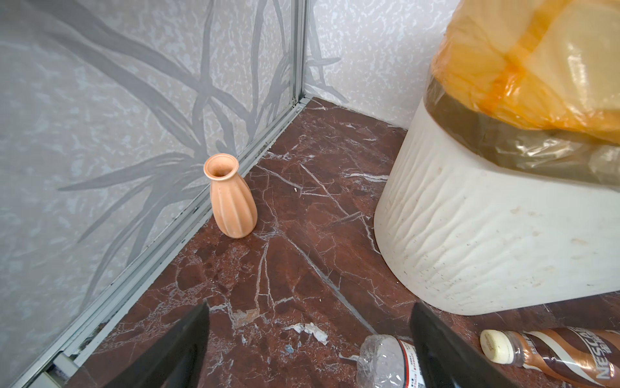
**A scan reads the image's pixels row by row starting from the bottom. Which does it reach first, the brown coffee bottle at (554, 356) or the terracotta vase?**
The brown coffee bottle

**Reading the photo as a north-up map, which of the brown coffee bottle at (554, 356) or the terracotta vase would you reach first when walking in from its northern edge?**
The terracotta vase

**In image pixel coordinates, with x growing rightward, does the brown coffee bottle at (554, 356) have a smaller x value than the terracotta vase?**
No

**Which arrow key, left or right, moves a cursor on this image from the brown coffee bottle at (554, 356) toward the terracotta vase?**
Left

